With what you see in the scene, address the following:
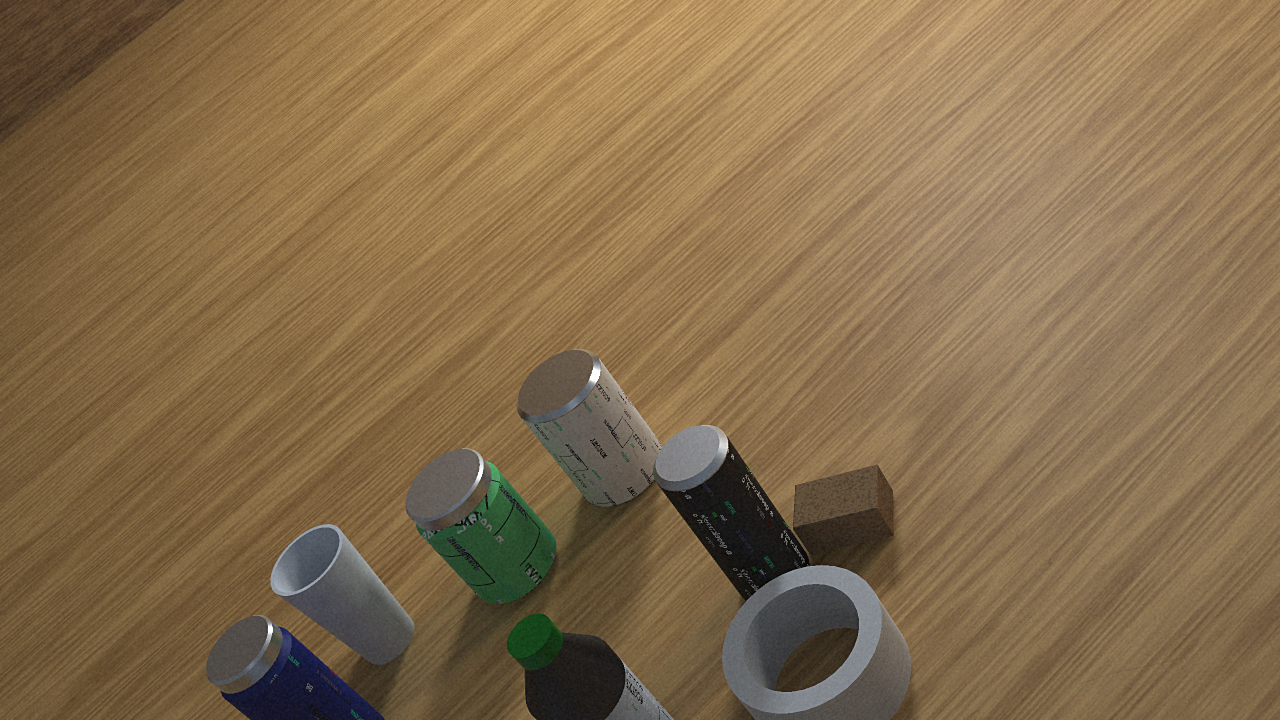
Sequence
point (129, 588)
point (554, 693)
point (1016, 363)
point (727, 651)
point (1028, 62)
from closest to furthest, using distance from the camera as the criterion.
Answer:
1. point (554, 693)
2. point (727, 651)
3. point (1016, 363)
4. point (1028, 62)
5. point (129, 588)

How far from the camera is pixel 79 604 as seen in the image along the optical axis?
1.348m

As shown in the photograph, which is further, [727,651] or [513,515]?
[513,515]

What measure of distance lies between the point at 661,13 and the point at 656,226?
1.505 feet

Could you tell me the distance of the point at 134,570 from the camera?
52.83 inches

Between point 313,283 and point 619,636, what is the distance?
0.813 meters

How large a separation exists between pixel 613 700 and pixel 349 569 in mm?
302

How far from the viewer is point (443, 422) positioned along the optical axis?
125.3cm

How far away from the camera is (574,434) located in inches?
39.09

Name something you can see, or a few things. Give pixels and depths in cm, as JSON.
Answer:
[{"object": "can", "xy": [727, 508], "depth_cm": 83.5}, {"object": "jar", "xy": [481, 526], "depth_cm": 97.6}]

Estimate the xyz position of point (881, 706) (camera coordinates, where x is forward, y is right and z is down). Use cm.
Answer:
(78.3, 14.1, 20.3)

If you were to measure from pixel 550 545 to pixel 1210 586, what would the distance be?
0.480 m

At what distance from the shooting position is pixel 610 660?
78.6 centimetres

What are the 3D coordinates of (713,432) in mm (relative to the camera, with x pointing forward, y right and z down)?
(839, 46, 45)

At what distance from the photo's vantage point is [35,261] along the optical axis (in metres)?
2.191

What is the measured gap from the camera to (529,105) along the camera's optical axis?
65.40 inches

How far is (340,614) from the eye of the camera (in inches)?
39.60

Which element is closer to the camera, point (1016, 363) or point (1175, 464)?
point (1175, 464)
